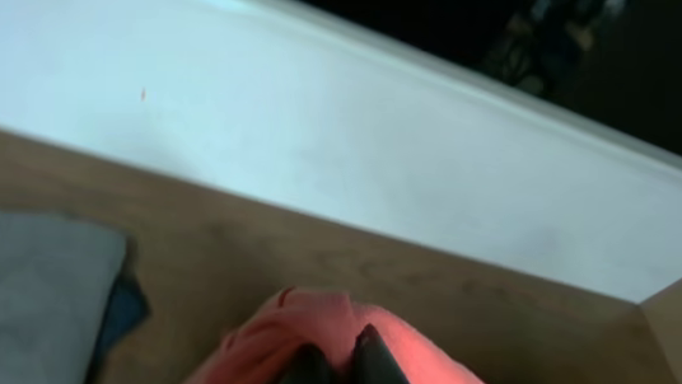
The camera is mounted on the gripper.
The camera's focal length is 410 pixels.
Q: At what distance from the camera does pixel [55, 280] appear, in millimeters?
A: 484 millimeters.
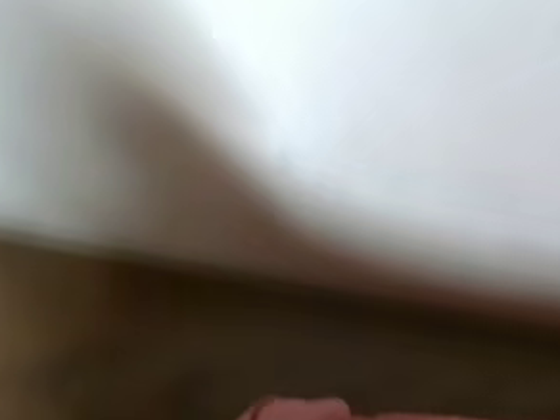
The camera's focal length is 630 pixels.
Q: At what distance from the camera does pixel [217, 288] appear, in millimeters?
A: 482 millimeters.
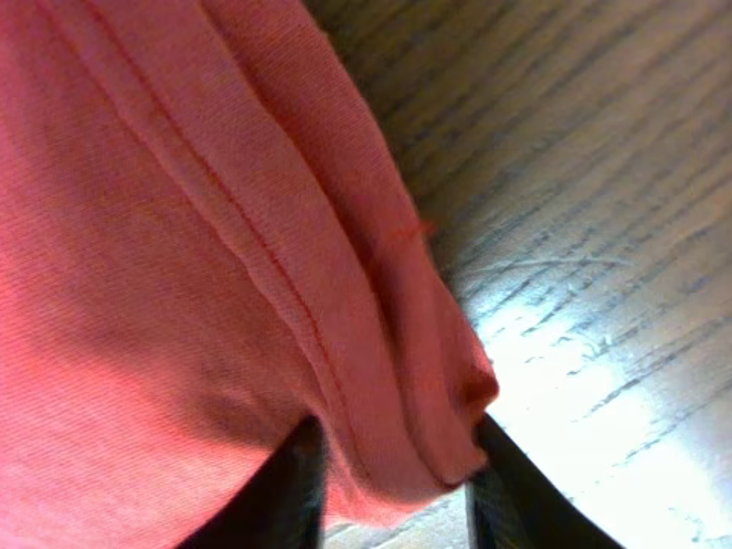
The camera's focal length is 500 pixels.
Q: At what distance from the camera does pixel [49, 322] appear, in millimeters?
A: 86 millimeters.
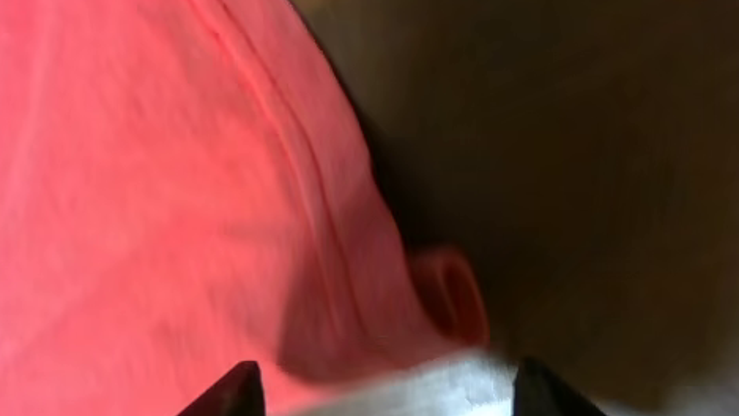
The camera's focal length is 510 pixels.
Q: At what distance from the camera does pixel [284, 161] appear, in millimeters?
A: 114 millimeters.
